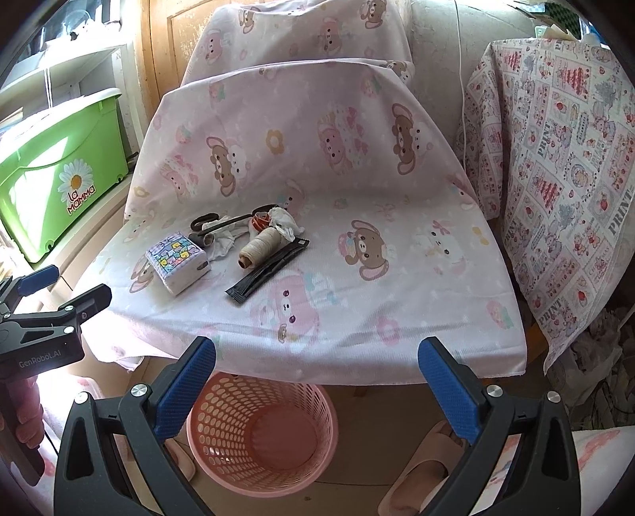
camera depth of the point at (x=442, y=278)	22 cm
depth reading for the point at (x=430, y=206)	32 cm
depth at the point at (x=519, y=277)	28 cm
sensor-to-point at (x=301, y=287) distance	22 cm
camera distance difference the point at (x=464, y=166) vs the point at (x=152, y=230)	9 cm
